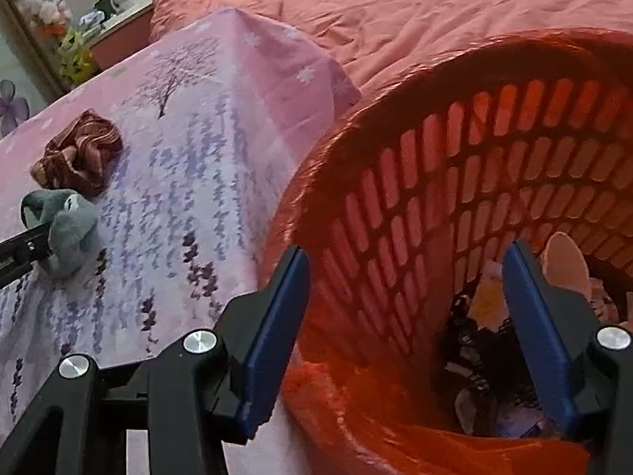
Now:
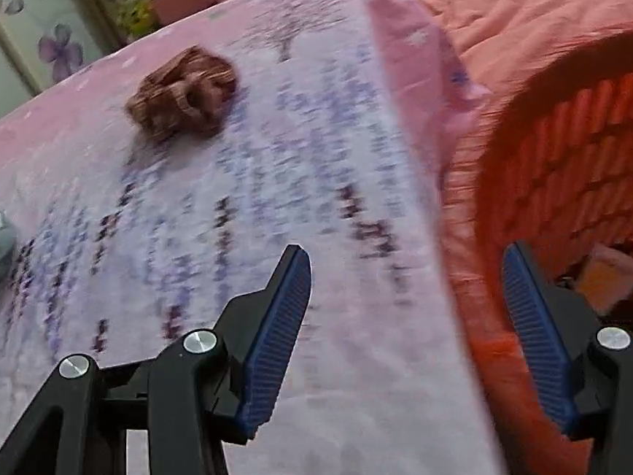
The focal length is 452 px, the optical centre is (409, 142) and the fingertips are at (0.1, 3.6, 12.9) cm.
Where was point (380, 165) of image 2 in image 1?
[217, 213]
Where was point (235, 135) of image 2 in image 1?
[116, 192]
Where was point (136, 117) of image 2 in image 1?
[39, 181]
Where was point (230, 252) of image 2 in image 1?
[103, 296]
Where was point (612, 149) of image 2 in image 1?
[478, 168]
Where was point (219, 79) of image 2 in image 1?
[101, 141]
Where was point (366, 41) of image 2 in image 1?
[227, 92]
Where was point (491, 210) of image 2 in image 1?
[330, 245]
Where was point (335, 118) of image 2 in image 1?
[189, 171]
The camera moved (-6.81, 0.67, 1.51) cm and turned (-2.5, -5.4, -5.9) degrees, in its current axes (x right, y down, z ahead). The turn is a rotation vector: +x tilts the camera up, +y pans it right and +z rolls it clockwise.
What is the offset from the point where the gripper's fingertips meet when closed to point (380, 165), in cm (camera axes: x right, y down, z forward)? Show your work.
Match in image 1: (217, 213)
Lens distortion: too large to triangulate
Depth ≈ 21.0 cm
Right of the camera = (x - centre x) · depth / focal length = (380 - 409) · 21.0 / 452 = -1.3 cm
Down from the camera = (y - centre y) · depth / focal length = (165 - 142) · 21.0 / 452 = 1.1 cm
From the fingertips = (right, down, depth) - fingertips = (-1.3, 1.1, 21.0) - (0.1, 3.6, 12.9) = (-1.4, -2.5, 8.1) cm
Would closing now pinch that exact spot? no
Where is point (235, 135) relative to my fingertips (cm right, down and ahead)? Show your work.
Match in image 1: (116, 192)
Lens distortion: too large to triangulate
Depth ≈ 25.6 cm
Right of the camera ≈ -10.4 cm
Down from the camera ≈ -0.4 cm
From the fingertips = (right, down, depth) - fingertips = (-10.4, -0.4, 25.6) - (0.1, 3.6, 12.9) = (-10.5, -4.0, 12.7) cm
Would closing now pinch that exact spot? no
